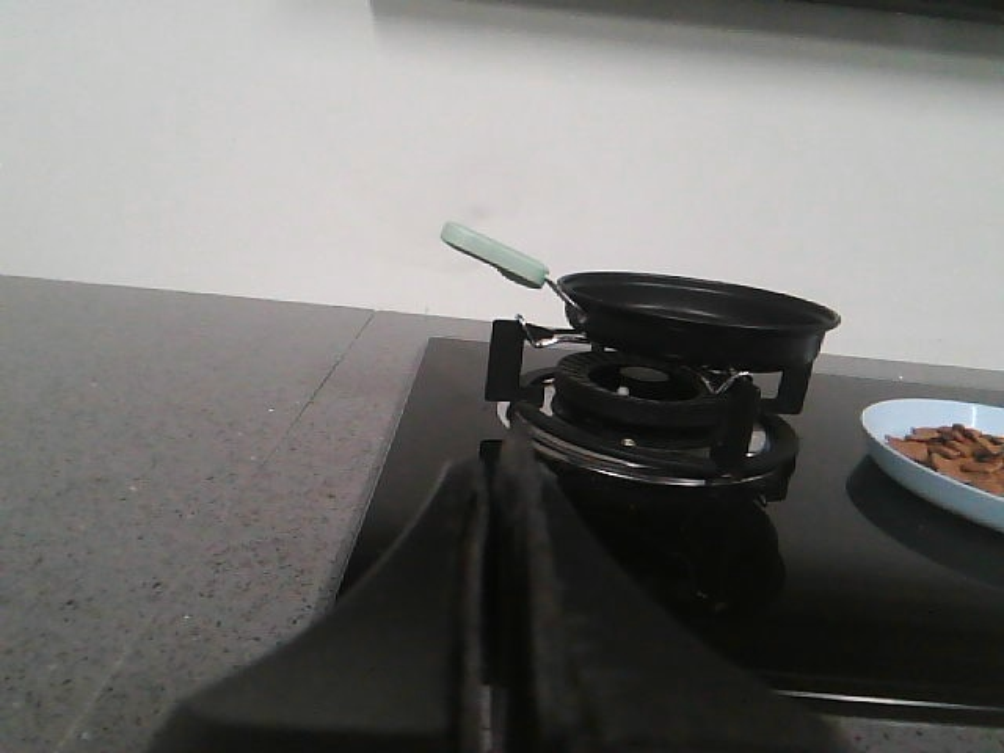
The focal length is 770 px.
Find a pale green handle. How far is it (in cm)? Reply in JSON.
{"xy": [494, 253], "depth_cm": 41.2}
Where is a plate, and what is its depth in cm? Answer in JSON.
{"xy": [894, 421], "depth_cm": 52.2}
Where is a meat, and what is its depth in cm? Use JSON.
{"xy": [953, 449], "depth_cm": 46.4}
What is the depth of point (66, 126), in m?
0.708
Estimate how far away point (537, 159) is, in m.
0.714
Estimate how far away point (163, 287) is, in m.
0.752
